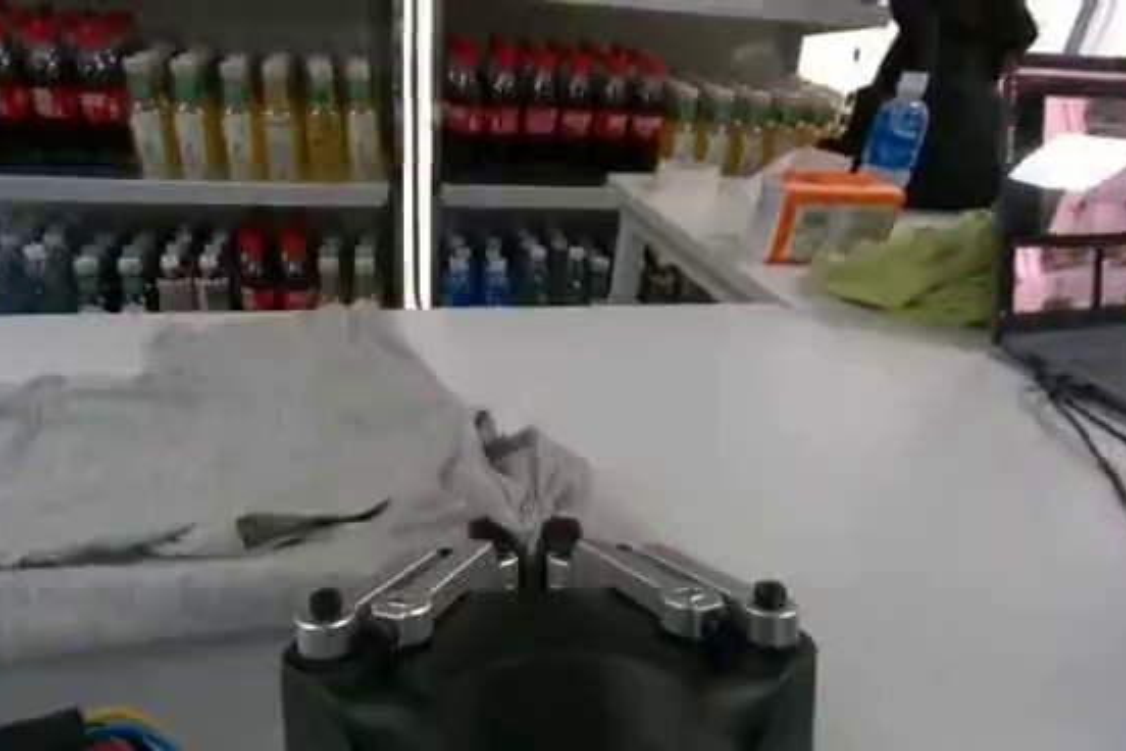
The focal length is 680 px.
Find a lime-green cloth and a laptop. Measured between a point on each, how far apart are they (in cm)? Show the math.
Lime-green cloth: at (920, 274), depth ~ 64.9 cm
Laptop: at (1076, 296), depth ~ 61.8 cm
Gap across the image ~ 12.9 cm
Depth gap = 64.9 - 61.8 = 3.1 cm
Distance = sqrt(gap across the image**2 + depth gap**2) = sqrt(12.9**2 + 3.1**2) = 13.3 cm
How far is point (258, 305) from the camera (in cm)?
130.1
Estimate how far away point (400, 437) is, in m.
0.385
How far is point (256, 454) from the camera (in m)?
0.372
